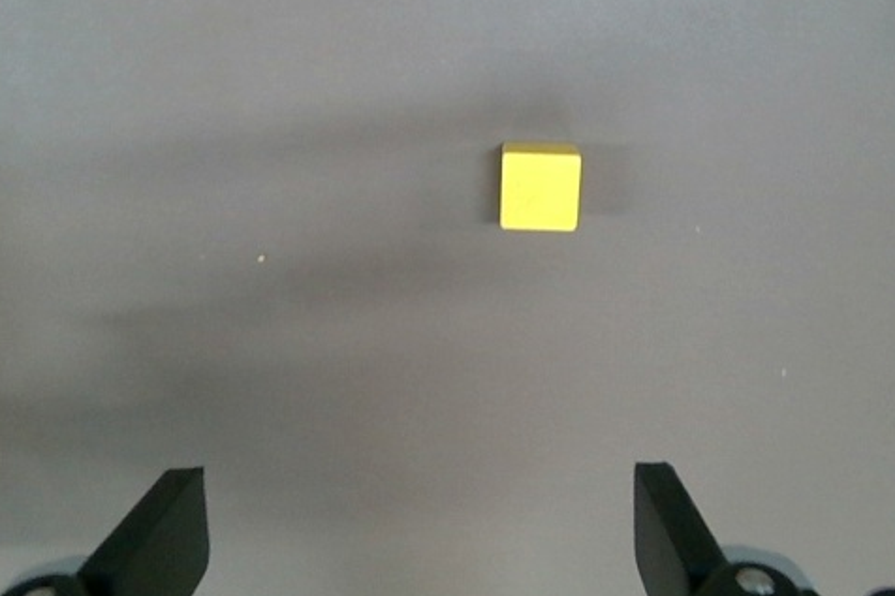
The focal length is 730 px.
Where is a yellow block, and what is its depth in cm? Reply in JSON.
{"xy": [542, 173], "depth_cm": 46.7}
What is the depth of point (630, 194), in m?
0.51
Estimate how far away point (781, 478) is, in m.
0.56
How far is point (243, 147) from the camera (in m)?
0.52
